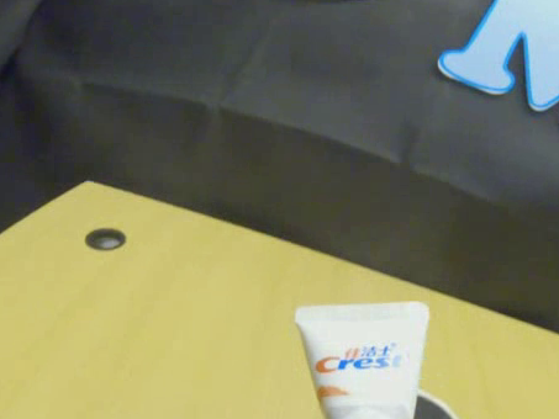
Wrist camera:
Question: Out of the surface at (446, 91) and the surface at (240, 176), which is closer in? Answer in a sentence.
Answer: Between the surface at (446, 91) and the surface at (240, 176), the lens is nearest to the surface at (446, 91).

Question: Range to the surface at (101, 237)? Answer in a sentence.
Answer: The distance from the camera to the surface at (101, 237) is 546 mm.

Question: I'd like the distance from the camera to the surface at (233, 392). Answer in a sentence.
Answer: The camera sees the surface at (233, 392) at a depth of 342 mm.

